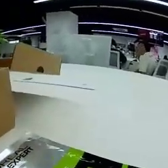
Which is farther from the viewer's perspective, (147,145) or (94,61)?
(94,61)

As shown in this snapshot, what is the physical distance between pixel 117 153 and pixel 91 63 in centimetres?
92.2

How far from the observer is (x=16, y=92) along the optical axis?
1.166ft

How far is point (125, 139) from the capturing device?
0.190 metres

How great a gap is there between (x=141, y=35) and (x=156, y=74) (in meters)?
1.136

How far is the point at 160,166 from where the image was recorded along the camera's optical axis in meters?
0.137

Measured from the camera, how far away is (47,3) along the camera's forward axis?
4.090 meters

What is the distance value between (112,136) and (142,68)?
241.0 cm

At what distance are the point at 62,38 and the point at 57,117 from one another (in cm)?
101.7

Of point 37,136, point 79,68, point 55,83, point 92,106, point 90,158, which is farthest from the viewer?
point 79,68

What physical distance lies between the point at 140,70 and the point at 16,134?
2.466m

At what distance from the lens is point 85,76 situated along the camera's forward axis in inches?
23.67

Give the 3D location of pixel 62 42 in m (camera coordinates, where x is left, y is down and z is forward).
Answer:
(0.160, -0.349, 1.140)

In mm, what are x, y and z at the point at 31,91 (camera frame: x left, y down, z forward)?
(142, 17, 372)

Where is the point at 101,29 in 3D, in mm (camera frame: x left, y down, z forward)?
(-744, -2129, 5317)

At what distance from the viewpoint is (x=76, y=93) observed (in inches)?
14.71

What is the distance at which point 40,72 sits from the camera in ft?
0.811

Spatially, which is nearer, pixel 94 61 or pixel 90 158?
pixel 90 158

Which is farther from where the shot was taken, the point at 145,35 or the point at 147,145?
the point at 145,35

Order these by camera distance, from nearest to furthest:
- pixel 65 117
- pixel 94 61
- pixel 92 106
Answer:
pixel 65 117 → pixel 92 106 → pixel 94 61

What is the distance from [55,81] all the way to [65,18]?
534.1 cm

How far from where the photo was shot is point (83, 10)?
15.998 ft

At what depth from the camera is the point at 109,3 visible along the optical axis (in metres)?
4.207
